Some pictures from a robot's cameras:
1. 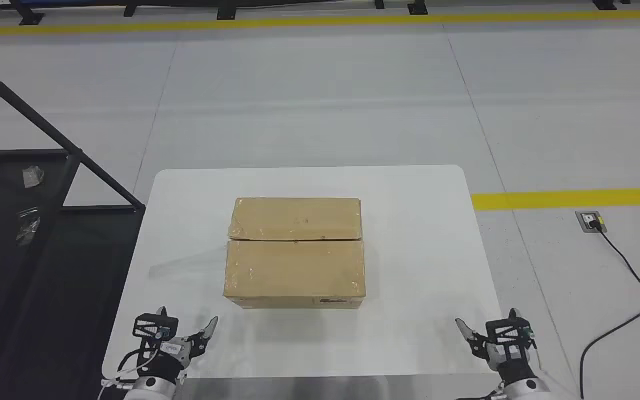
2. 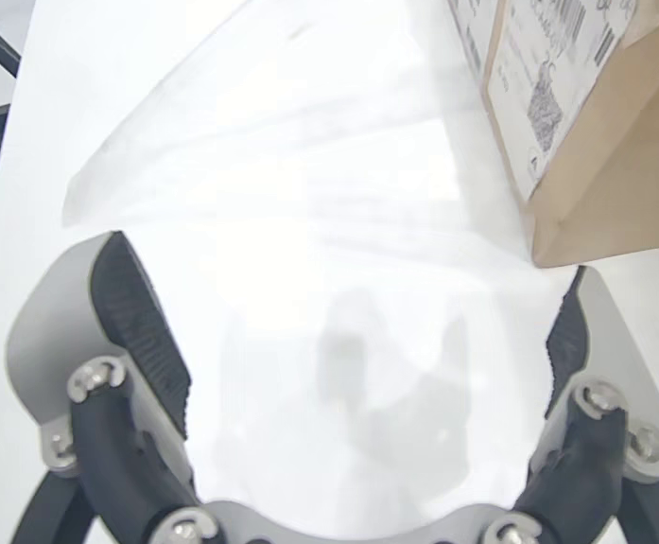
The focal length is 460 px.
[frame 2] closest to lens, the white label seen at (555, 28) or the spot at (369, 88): white label seen at (555, 28)
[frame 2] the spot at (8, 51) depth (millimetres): 548
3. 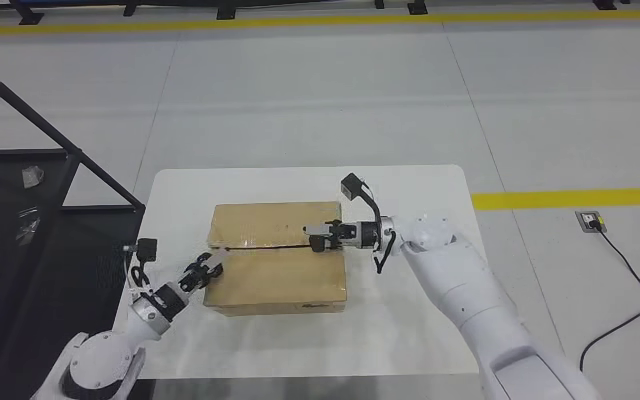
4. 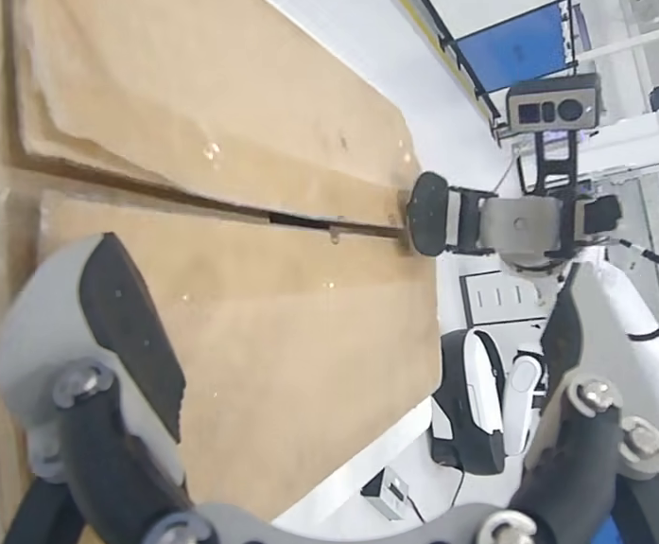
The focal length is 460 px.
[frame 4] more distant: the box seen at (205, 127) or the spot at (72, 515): box seen at (205, 127)
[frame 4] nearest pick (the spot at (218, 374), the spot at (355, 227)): spot at (218, 374)
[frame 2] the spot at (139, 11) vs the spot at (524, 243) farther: spot at (139, 11)
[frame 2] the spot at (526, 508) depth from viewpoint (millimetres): 70
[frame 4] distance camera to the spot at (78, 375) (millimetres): 82
